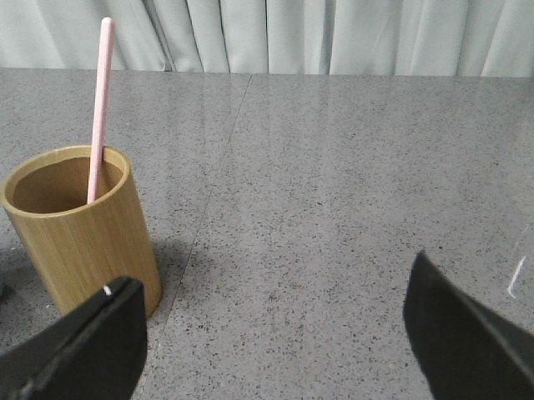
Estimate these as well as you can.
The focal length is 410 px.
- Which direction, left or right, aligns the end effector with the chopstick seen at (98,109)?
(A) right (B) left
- (B)
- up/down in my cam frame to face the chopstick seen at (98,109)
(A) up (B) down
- (A)
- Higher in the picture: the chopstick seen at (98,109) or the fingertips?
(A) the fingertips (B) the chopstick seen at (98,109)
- (B)
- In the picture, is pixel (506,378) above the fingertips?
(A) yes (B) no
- (B)
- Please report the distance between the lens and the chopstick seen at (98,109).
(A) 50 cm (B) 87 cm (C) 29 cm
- (C)
